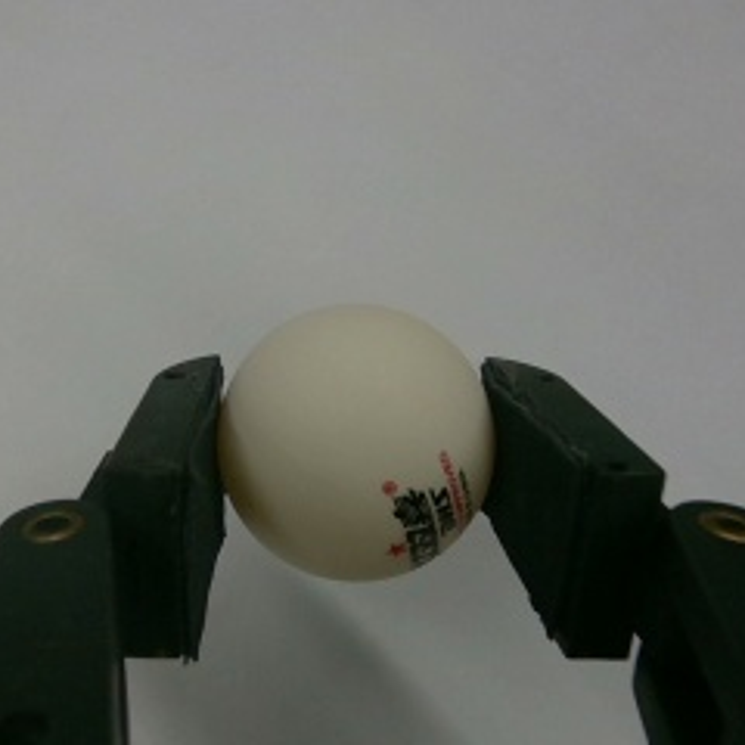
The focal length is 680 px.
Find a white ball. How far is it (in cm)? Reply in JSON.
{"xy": [355, 445], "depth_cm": 8.0}
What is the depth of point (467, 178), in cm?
20.9
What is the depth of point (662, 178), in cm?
21.9
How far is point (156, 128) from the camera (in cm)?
20.6
